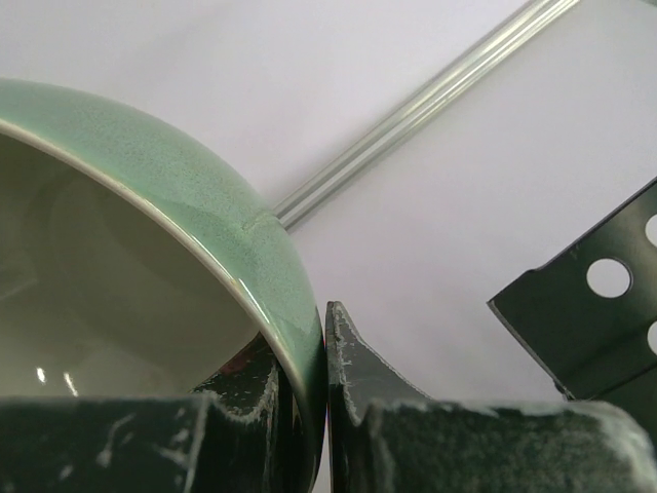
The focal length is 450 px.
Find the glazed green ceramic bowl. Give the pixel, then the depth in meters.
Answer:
[75, 287], 0.169 meters

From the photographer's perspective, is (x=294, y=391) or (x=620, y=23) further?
(x=620, y=23)

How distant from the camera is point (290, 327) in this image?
0.311 feet

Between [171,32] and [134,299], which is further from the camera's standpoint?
[171,32]

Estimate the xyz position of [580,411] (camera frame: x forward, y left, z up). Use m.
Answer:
(0.034, -0.020, -0.013)

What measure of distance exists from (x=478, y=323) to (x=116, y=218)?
0.43 metres

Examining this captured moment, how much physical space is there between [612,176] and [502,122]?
0.15 meters

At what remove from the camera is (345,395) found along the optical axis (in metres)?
0.07

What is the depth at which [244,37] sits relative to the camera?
43.8 centimetres

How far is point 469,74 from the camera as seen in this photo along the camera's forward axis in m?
0.62

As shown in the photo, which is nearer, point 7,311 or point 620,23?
point 7,311

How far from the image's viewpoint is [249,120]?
50.7 cm

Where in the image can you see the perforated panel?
[568, 319]

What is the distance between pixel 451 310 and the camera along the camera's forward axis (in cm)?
51.6

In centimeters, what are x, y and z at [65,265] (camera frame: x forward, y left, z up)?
(16.5, 9.9, -0.7)

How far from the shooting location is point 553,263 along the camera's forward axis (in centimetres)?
25.9

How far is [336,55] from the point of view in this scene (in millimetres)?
514

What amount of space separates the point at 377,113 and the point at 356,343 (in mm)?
553

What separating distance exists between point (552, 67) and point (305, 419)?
2.114 feet
